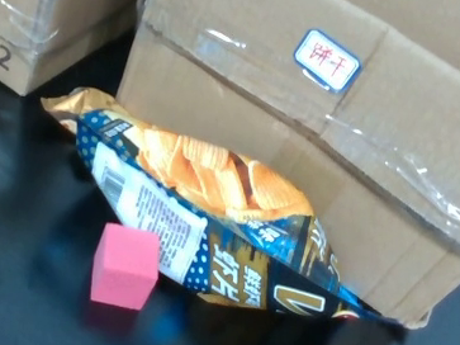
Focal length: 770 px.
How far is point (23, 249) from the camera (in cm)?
51.1
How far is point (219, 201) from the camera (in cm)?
48.8
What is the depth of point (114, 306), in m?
0.51
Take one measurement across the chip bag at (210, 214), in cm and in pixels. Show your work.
Real span ≈ 9.6 cm
Edge pixels: (172, 278), (245, 157)
Span in pixels = √((245 − 172)² + (278 − 157)²) = 141 px
